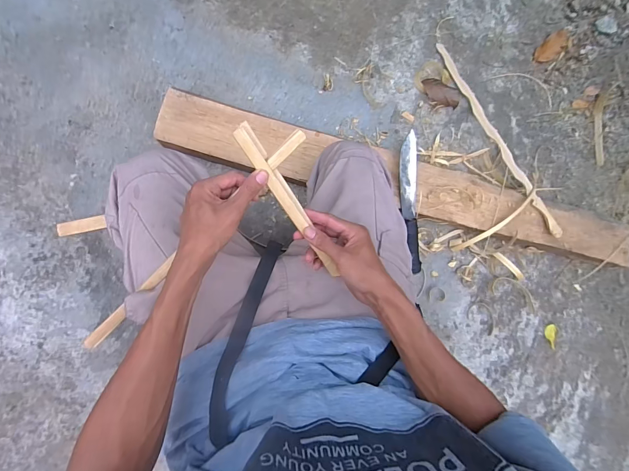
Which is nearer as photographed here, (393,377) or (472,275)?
(393,377)

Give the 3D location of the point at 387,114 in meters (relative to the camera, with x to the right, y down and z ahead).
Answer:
(0.176, -0.293, 0.782)

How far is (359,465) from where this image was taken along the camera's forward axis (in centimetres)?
29.1

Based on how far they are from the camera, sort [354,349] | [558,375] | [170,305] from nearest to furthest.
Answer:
1. [170,305]
2. [354,349]
3. [558,375]

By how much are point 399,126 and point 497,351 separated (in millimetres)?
588

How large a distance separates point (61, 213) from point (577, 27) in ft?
4.321

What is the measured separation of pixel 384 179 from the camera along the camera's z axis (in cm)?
60.8

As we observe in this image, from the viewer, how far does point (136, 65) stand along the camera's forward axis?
70.2cm

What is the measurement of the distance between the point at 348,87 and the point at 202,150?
37.3 cm

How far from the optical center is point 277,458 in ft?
0.905

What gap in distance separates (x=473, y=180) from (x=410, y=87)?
0.881 ft

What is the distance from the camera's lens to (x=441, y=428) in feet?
1.047

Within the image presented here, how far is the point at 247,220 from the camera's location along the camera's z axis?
0.731 m

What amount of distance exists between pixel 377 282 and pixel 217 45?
0.653 metres

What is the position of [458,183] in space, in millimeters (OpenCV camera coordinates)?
(327, -121, 751)

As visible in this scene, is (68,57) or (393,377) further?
(68,57)

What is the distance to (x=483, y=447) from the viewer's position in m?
0.282

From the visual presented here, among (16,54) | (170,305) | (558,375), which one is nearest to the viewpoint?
(170,305)

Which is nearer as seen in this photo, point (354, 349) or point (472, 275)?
point (354, 349)

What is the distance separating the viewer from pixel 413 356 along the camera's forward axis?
406mm

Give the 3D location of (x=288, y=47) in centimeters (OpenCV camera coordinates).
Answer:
(-6.2, -43.9, 74.9)

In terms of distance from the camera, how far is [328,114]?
0.761m

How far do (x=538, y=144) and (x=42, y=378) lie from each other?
1246mm
